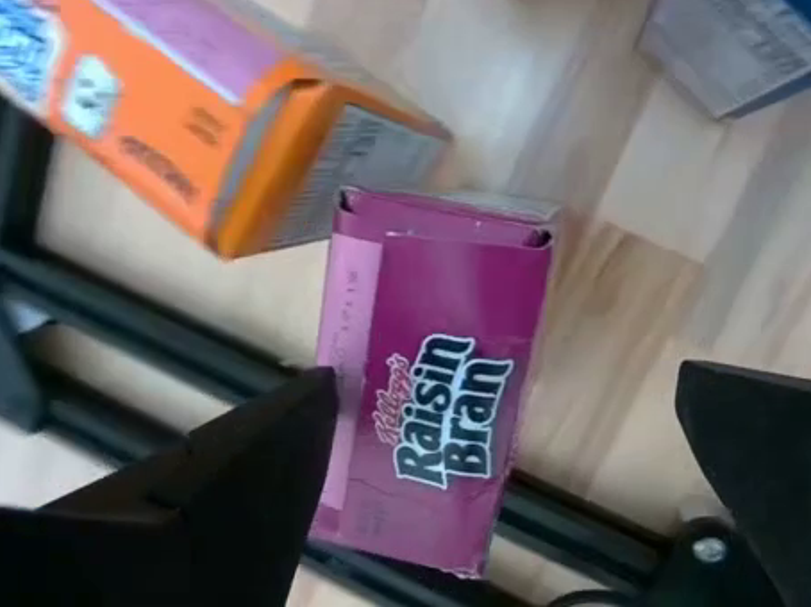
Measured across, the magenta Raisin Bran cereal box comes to 39 mm.
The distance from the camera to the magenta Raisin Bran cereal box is 103 mm.
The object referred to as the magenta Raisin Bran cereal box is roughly 70 mm long.
